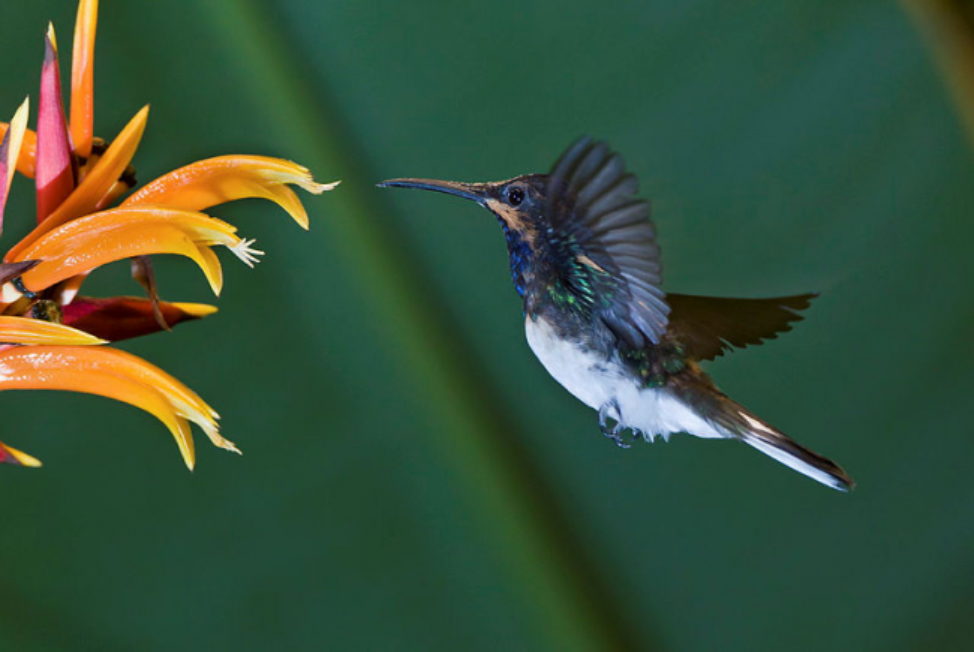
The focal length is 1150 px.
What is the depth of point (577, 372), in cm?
24.1
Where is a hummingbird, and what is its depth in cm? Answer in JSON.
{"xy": [627, 308], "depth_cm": 23.6}
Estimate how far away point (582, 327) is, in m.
0.240
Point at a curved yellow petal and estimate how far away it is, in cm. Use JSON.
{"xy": [129, 243], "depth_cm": 22.1}
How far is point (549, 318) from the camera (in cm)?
24.0
